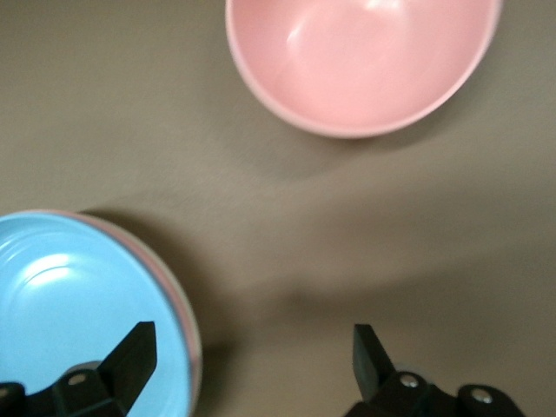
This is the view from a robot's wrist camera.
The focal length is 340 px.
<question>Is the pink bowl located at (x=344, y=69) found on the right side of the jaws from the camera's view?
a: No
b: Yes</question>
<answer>b: Yes</answer>
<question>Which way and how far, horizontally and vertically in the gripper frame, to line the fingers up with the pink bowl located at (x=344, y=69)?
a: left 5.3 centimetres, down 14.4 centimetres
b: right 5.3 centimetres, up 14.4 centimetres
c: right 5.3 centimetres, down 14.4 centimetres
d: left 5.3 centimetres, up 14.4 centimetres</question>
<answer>b: right 5.3 centimetres, up 14.4 centimetres</answer>
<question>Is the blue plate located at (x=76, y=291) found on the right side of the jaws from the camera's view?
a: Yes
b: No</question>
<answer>b: No</answer>
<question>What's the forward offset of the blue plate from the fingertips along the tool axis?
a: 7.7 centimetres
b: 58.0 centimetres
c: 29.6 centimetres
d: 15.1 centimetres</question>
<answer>a: 7.7 centimetres</answer>
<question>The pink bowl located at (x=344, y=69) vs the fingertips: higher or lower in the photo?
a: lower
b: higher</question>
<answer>b: higher</answer>
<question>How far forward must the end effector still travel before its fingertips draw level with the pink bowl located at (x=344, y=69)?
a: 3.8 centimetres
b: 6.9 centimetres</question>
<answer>b: 6.9 centimetres</answer>
